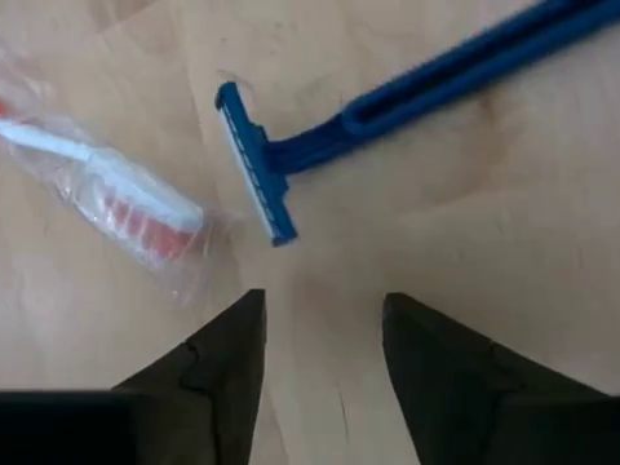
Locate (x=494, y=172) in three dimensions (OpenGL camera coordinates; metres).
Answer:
(0.042, 0.014, -0.098)

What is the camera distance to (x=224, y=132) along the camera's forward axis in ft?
0.38

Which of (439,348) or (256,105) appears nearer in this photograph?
(439,348)

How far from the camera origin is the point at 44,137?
0.453ft

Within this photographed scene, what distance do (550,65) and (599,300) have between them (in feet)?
0.17

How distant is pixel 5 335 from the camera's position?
15.8 cm

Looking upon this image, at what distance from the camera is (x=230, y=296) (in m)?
0.12

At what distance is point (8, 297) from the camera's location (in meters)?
0.15

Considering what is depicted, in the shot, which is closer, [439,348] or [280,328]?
[439,348]

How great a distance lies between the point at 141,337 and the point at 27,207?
65 millimetres

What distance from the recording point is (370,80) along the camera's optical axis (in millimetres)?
104

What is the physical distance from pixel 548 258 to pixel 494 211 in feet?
0.05

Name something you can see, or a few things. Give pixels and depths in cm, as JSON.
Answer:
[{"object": "dark blue razor", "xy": [293, 142], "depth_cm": 10.9}, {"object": "red-and-white toothbrush", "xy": [61, 147], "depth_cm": 13.6}]

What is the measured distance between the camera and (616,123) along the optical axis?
90 millimetres

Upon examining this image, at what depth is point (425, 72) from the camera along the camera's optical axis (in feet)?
0.31

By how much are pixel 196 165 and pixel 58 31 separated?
0.07 metres

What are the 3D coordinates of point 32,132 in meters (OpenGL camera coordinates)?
(-0.097, 0.035, -0.139)

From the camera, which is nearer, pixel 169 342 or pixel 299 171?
pixel 299 171
